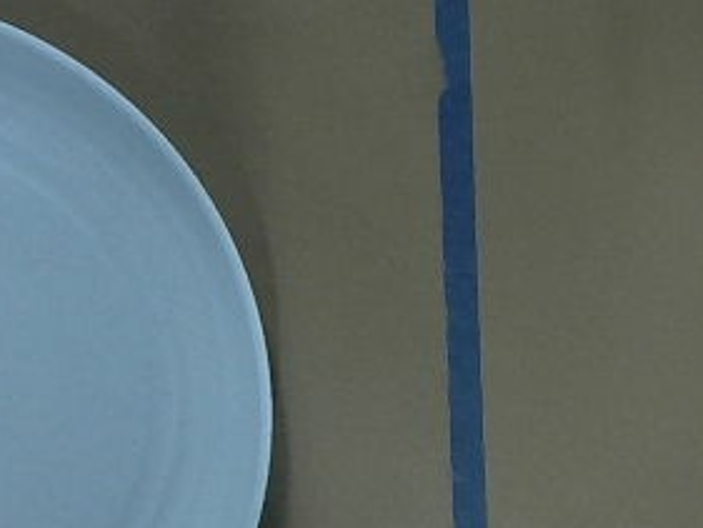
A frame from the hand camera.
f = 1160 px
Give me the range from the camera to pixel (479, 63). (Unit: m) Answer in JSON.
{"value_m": 0.333}

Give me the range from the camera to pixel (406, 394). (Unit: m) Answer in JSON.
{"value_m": 0.343}

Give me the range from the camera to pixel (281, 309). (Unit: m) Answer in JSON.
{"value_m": 0.344}

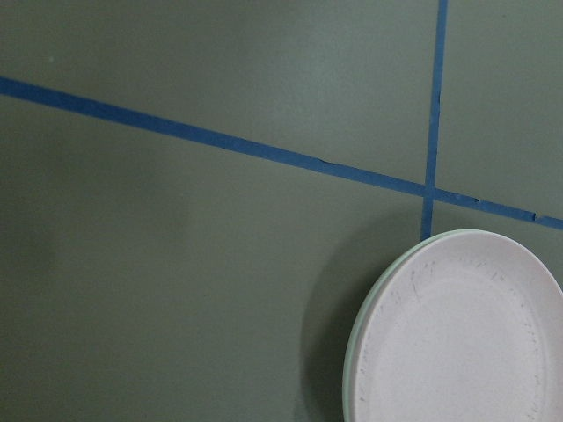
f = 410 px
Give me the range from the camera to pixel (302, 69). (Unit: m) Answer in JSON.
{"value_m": 0.300}

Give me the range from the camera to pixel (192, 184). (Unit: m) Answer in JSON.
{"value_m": 0.265}

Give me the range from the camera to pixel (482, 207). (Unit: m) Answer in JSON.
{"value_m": 0.355}

